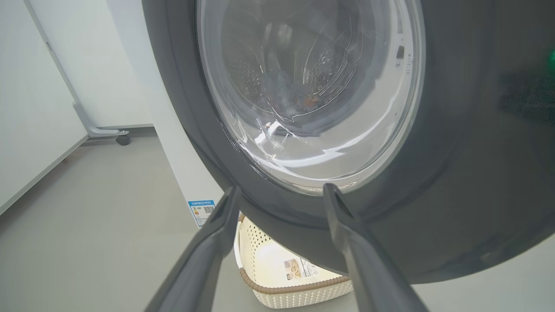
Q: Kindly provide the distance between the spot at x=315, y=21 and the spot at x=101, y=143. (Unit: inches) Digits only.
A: 44.9
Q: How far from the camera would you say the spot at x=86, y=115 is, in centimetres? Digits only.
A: 92.2
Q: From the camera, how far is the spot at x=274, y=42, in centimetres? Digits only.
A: 39.3
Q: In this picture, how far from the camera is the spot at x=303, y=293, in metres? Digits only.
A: 0.377
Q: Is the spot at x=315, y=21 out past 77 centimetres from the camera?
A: no
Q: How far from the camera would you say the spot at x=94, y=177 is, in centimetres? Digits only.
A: 82.5
